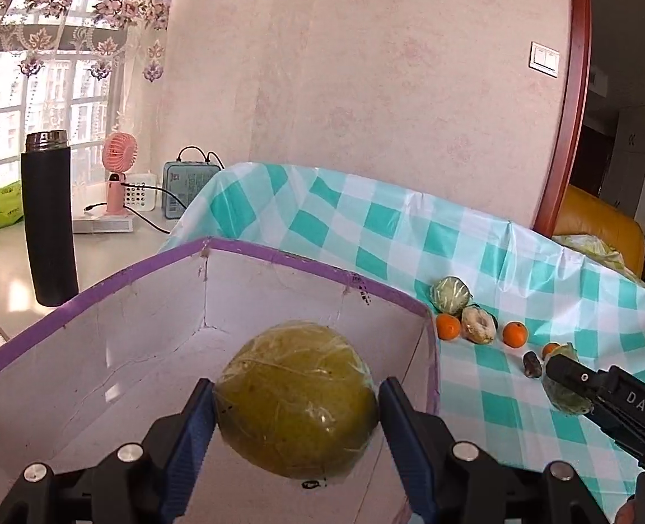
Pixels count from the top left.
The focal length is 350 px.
Which has the larger distance to the camera, the open purple-edged box at <78, 374> or the black flask at <50, 220>?
a) the open purple-edged box b) the black flask
Answer:
b) the black flask
How far away from the viewer does the small pink fan at <120, 173> sit?
a) 0.436 metres b) 0.633 metres
Answer:
b) 0.633 metres
Is it more than 0.074 metres from the camera to the wrapped yellow-green fruit at <296, 399>?
a) Yes b) No
Answer:
a) Yes
Tell me how far into the scene the point at <514, 427> sits, measured from the camera.
a) 0.323 metres b) 0.179 metres
Answer:
a) 0.323 metres
The point at <389, 66> vs the point at <177, 405>: is the first one nearer the camera?
a) No b) Yes
Answer:
a) No
How much is the distance from the black flask at <50, 220> to the wrapped yellow-green fruit at <296, 399>?
a) 0.382 metres b) 0.591 metres c) 0.247 metres
Answer:
a) 0.382 metres
Distance of the point at <290, 23> from the lens?
a) 0.434 metres b) 0.808 metres
Answer:
b) 0.808 metres
How far from the camera would you say the point at <569, 305> is?
a) 0.252 metres b) 0.122 metres c) 0.522 metres d) 0.059 metres
Answer:
c) 0.522 metres
